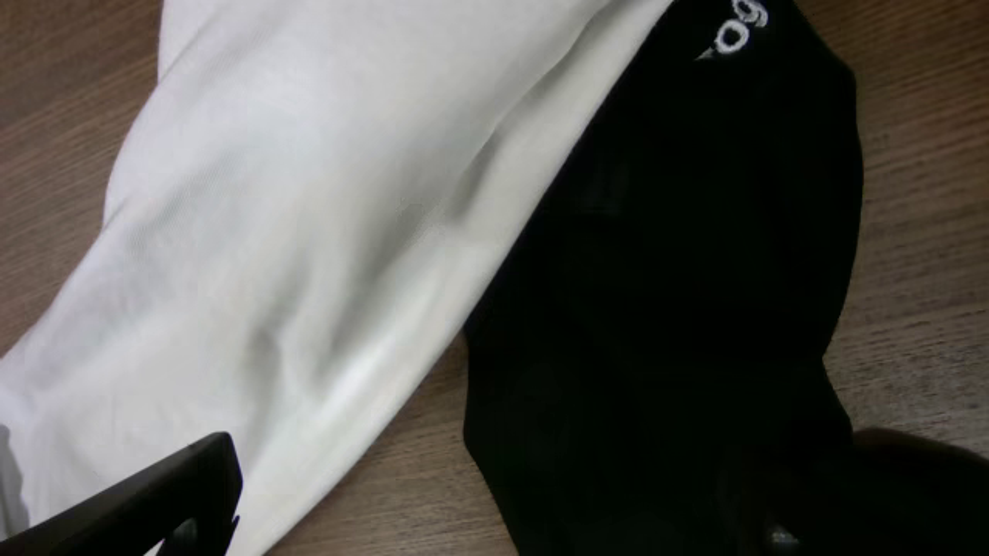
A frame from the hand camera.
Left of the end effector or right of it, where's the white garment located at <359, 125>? Left
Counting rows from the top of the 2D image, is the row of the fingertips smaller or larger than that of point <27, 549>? Smaller
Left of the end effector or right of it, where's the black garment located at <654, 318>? Right
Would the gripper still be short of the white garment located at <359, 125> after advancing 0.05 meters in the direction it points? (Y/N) Y
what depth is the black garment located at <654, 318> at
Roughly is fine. About 0.17 meters
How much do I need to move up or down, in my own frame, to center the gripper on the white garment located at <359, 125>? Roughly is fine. 0.05 meters up
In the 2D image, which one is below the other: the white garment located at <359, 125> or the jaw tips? The jaw tips
